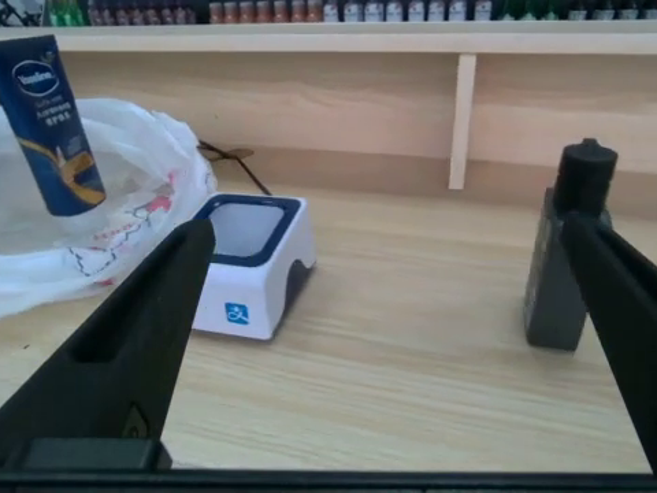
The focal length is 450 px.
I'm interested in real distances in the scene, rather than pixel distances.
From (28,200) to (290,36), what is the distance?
1.143 ft

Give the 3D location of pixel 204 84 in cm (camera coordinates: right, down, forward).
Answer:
(-18.4, -24.1, 68.0)

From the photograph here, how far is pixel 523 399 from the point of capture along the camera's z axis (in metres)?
0.276

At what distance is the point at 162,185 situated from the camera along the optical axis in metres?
0.549

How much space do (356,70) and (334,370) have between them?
421 mm

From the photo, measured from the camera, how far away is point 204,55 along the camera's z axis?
653mm

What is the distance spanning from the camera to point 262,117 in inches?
26.61

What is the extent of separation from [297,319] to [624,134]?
1.467ft

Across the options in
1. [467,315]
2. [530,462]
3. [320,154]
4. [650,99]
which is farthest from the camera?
[320,154]

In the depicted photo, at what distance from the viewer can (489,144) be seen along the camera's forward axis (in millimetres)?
570

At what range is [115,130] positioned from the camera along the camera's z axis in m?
0.543

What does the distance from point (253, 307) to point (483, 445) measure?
171 mm

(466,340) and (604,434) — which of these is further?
(466,340)

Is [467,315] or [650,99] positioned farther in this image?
[650,99]

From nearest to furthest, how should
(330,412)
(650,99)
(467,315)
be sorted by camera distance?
(330,412), (467,315), (650,99)

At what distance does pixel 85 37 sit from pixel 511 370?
62.5 cm

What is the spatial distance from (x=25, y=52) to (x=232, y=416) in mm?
382

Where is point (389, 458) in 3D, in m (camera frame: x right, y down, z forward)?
(0.035, 0.121, 0.254)

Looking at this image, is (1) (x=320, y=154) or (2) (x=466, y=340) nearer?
(2) (x=466, y=340)

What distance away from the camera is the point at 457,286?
0.373 metres

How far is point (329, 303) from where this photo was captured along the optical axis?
1.209ft

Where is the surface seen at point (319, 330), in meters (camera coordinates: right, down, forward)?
(-0.007, 0.065, 0.343)

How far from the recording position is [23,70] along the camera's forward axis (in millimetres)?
423
